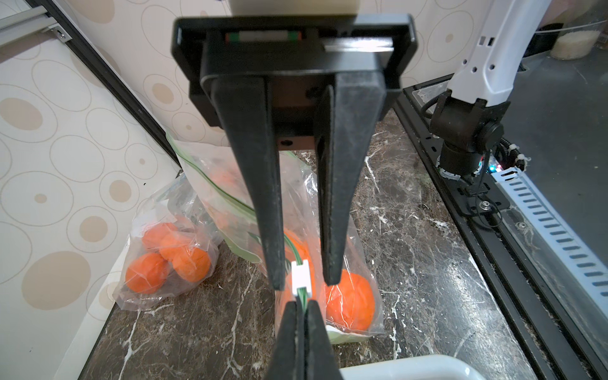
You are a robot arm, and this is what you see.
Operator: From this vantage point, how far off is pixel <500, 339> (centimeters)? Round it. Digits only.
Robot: 26
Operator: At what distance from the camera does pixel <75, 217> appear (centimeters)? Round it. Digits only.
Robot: 48
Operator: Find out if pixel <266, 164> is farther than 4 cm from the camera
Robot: yes
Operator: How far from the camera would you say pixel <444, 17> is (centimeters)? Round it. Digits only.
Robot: 51
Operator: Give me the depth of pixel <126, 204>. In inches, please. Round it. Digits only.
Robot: 23
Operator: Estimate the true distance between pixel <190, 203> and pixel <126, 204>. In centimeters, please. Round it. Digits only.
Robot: 29
